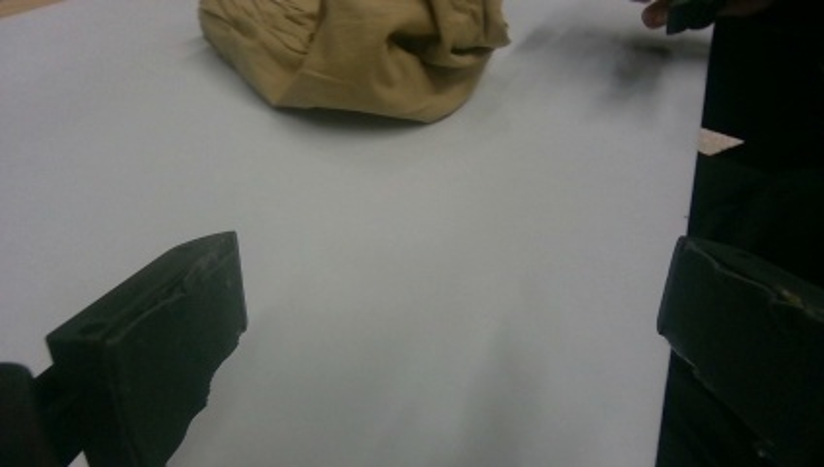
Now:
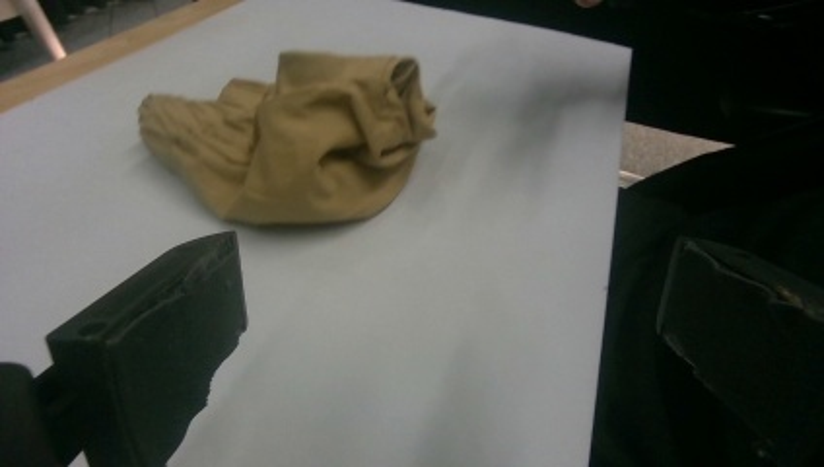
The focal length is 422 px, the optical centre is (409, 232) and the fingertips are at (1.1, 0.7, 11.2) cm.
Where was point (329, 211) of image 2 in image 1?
[391, 101]
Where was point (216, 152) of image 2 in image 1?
[275, 37]
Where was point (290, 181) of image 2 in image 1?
[355, 57]
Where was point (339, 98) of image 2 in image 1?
out of view
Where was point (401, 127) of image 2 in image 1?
[475, 24]
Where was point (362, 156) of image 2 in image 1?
[430, 51]
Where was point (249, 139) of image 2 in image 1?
[310, 30]
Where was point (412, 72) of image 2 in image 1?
out of view
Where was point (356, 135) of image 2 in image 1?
[428, 20]
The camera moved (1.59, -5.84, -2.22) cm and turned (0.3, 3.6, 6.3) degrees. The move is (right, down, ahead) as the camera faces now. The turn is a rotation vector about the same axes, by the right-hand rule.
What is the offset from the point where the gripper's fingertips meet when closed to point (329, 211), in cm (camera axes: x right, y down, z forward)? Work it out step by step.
Match in image 1: (391, 101)
Lens distortion: small
Corrected for the turn = (391, 101) rotated by (-0.3, -3.6, -6.3) degrees = (350, 107)
Parallax in y = 107 - 211 = -104 px
Pixels from centre = 107 - 232 = -125 px
Depth = (focal length × move down - pixels from centre × move ahead) / parallax = (422 × (-5.84) - (-125) × (-2.22)) / (-104) = (-2464.48 - 277.5) / (-104) = -2741.98 / (-104) = 26.4 cm
Right of the camera = (x - centre x) × depth / focal length = (329 - 409) × 26.4 / 422 = -5.0 cm
Down from the camera = (y - centre y) × depth / focal length = (211 - 232) × 26.4 / 422 = -1.3 cm
Offset = (right, down, depth) - fingertips = (-5.0, -1.3, 26.4) - (1.1, 0.7, 11.2) = (-6.1, -2.0, 15.2) cm
Would closing now pinch that exact spot? no
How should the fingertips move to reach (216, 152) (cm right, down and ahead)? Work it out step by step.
Match in image 1: (275, 37)
Lens distortion: small
Corrected for the turn = (275, 37) rotated by (-0.3, -3.6, -6.3) degrees = (224, 53)
Parallax in y = 53 - 152 = -99 px
Pixels from centre = 53 - 232 = -179 px
Depth = (focal length × move down - pixels from centre × move ahead) / parallax = (422 × (-5.84) - (-179) × (-2.22)) / (-99) = (-2464.48 - 397.38) / (-99) = -2861.86 / (-99) = 28.9 cm
Right of the camera = (x - centre x) × depth / focal length = (216 - 409) × 28.9 / 422 = -13.2 cm
Down from the camera = (y - centre y) × depth / focal length = (152 - 232) × 28.9 / 422 = -5.5 cm
Offset = (right, down, depth) - fingertips = (-13.2, -5.5, 28.9) - (1.1, 0.7, 11.2) = (-14.3, -6.2, 17.7) cm
Would closing now pinch that exact spot? no
